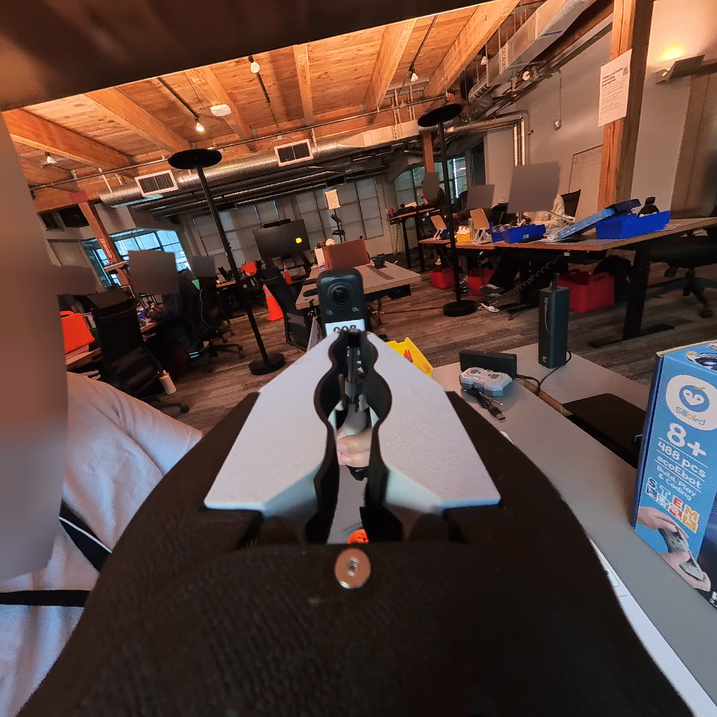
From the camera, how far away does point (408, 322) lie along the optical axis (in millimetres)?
3582

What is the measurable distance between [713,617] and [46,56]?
3.761 metres

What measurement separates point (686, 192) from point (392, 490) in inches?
306.03

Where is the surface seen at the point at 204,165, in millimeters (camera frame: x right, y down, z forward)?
(-1302, -1627, 2542)

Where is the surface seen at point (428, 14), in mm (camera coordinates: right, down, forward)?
(495, -2435, 2126)

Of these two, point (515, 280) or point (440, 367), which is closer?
point (440, 367)

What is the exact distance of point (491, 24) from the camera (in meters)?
3.801

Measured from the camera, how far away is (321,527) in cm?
40.4

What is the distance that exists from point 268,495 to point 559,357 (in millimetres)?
783

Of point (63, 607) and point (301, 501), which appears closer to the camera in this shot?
point (301, 501)

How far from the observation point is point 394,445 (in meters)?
0.077

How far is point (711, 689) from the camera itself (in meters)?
0.233

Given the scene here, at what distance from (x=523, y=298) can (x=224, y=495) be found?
12.342 ft

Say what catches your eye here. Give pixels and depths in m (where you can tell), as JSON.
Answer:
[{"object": "black power bank", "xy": [552, 331], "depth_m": 0.658}, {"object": "blue box", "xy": [680, 464], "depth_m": 0.271}, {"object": "cable", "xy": [492, 407]}, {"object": "grey controller", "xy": [484, 380], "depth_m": 0.645}]

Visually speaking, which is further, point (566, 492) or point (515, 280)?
point (515, 280)

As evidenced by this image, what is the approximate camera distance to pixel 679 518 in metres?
0.285

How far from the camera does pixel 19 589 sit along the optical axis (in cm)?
25.3

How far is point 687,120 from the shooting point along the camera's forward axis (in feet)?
14.779
